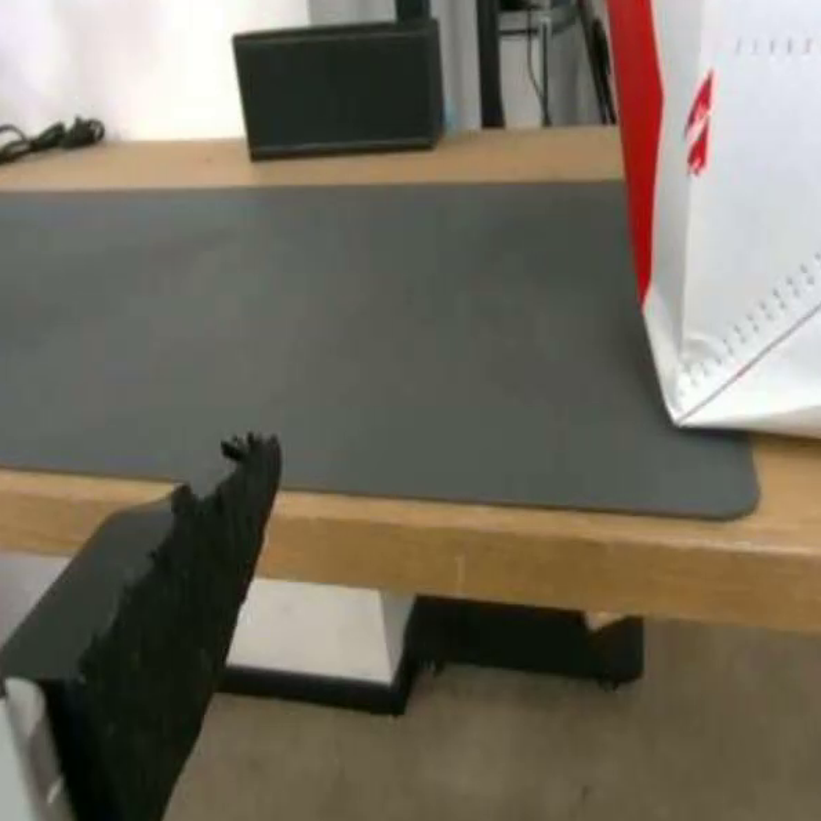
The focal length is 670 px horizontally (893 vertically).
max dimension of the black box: 8 inches
